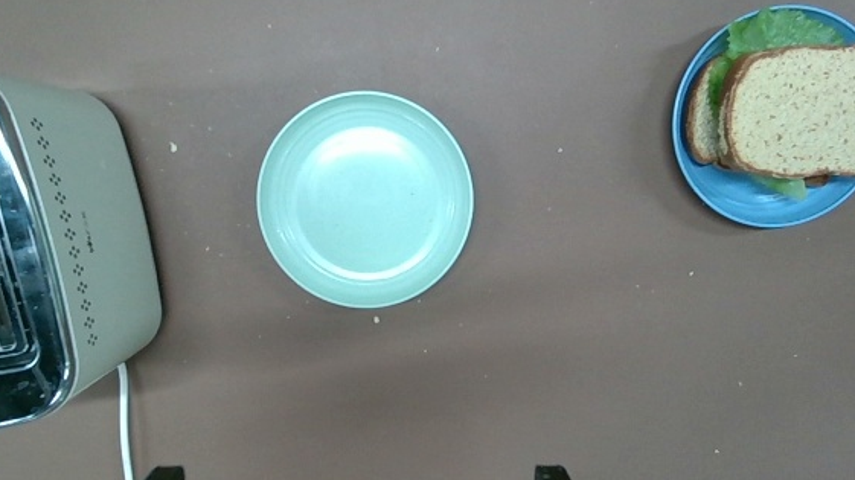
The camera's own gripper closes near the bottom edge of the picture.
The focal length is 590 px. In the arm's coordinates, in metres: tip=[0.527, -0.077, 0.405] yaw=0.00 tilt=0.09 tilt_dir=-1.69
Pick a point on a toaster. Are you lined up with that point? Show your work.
Toaster: at (34, 294)
Where the gripper would land: (394, 243)
Gap right in the picture ≈ -0.238 m
Gap up in the picture ≈ -0.001 m
Picture right, in the arm's axes = (cos(yaw), sin(yaw)) = (cos(0.00), sin(0.00)) = (1.000, 0.000)
Picture up, in the arm's axes = (-sin(yaw), cos(yaw)) = (0.000, 1.000)
Move = gap right × picture right + gap up × picture up = -0.238 × (1.000, 0.000) + (-0.001) × (0.000, 1.000) = (-0.238, -0.001) m
Target = tip + move = (0.527, -0.077) + (-0.238, -0.001) = (0.289, -0.078) m
Length of the move = √((-0.238)² + (-0.001)²) = 0.238 m
Lined up (within 0.02 m)? 0.238 ≥ 0.02, so no
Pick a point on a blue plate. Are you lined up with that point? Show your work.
Blue plate: at (366, 183)
Where the gripper would land: (394, 243)
Gap right in the picture ≈ -0.025 m
Gap up in the picture ≈ 0.057 m
Picture right, in the arm's axes = (cos(yaw), sin(yaw)) = (cos(0.00), sin(0.00)) = (1.000, 0.000)
Picture up, in the arm's axes = (-sin(yaw), cos(yaw)) = (0.000, 1.000)
Move = gap right × picture right + gap up × picture up = -0.025 × (1.000, 0.000) + 0.057 × (0.000, 1.000) = (-0.025, 0.057) m
Target = tip + move = (0.527, -0.077) + (-0.025, 0.057) = (0.502, -0.020) m
Length of the move = √((-0.025)² + 0.057²) = 0.062 m
Lined up (within 0.02 m)? 0.062 ≥ 0.02, so no
